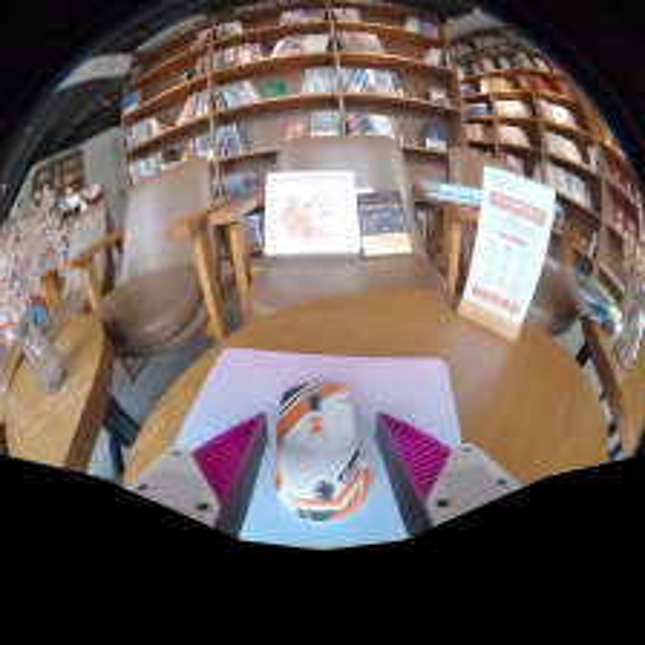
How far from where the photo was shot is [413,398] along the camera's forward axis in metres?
0.227

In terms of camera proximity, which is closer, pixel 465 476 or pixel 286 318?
pixel 465 476

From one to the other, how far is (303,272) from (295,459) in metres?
0.554

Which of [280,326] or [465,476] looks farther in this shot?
[280,326]

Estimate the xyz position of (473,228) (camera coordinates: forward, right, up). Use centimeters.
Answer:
(74.9, 54.6, 33.5)

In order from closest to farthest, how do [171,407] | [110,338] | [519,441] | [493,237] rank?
[519,441] < [171,407] < [493,237] < [110,338]

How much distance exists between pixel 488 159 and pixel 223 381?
115.5cm

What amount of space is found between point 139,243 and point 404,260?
38.47 inches

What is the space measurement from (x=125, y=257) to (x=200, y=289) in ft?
1.631

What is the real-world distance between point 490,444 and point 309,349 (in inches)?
8.83

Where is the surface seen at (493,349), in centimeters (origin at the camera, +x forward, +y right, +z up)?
(26.6, 21.8, -3.6)

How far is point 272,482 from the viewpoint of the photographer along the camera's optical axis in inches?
6.68

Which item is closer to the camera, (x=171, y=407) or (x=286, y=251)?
(x=171, y=407)

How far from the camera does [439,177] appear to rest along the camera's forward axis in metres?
1.650

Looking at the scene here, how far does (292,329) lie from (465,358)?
21.8 centimetres

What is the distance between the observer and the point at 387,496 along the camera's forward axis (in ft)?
0.507

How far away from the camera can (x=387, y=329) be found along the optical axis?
31.3 centimetres

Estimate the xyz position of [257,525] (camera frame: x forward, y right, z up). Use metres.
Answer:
(0.138, -0.049, -0.155)

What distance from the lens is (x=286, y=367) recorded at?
0.270m

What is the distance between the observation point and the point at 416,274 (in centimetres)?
61.8

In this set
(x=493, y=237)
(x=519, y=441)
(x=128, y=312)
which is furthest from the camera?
(x=128, y=312)

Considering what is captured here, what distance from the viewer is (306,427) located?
17.2 cm

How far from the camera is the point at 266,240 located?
2.344ft
